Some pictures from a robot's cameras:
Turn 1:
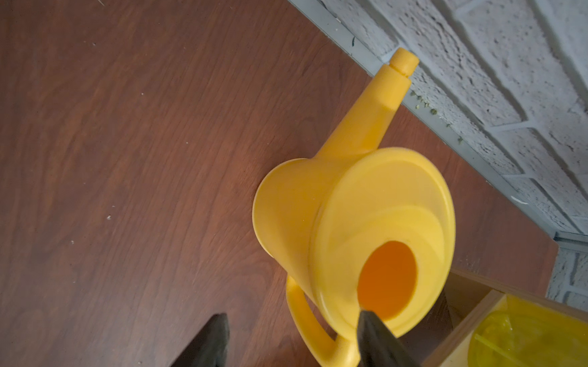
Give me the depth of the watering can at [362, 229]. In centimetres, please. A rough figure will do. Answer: 10 centimeters.
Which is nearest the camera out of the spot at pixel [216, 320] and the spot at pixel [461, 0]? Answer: The spot at pixel [216, 320].
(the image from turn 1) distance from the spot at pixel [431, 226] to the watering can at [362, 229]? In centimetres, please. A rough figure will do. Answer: 4 centimeters.
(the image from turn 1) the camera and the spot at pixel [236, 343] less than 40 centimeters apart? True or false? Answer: True.
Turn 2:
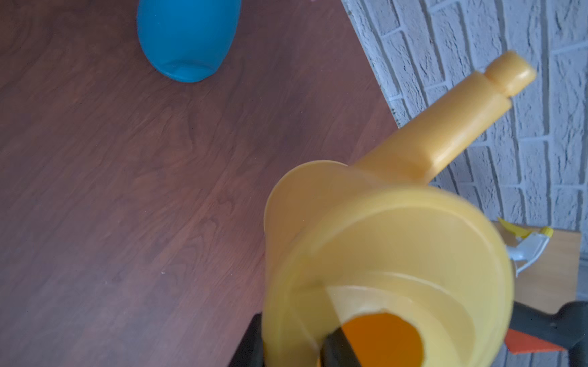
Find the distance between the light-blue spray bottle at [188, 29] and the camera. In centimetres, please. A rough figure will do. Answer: 19 centimeters.
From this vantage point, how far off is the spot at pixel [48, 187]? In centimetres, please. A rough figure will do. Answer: 21 centimeters.
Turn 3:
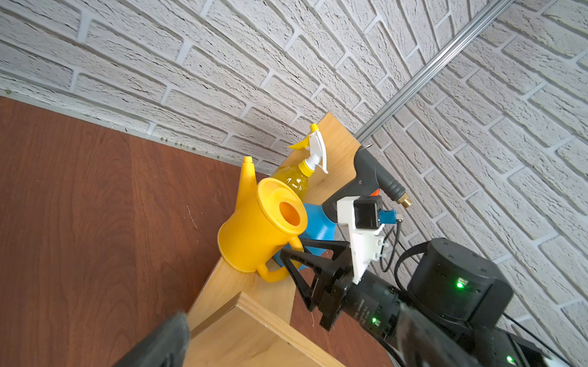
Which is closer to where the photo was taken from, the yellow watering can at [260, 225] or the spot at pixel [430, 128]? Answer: The yellow watering can at [260, 225].
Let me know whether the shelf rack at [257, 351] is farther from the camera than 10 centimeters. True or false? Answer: True.
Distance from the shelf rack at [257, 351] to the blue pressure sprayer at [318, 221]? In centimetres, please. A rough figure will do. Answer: 23 centimeters.
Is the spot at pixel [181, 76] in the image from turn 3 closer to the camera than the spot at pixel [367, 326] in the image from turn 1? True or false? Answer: False.
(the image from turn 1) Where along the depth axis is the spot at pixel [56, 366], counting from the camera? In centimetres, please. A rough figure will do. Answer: 16 centimeters.
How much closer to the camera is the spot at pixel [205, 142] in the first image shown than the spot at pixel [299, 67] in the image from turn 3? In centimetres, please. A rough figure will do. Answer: 36 centimeters.
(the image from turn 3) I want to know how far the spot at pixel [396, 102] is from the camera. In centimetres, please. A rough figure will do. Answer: 75 centimeters.
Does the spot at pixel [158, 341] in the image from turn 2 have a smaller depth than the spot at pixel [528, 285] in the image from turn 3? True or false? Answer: True.
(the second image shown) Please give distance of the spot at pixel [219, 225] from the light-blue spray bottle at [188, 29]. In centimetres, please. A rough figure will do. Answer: 20 centimeters.
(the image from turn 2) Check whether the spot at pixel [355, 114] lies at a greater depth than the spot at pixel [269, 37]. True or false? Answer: True.
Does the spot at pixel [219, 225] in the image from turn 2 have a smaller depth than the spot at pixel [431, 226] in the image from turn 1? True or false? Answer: False.
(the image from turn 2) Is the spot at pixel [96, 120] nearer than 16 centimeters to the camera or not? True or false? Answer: False.
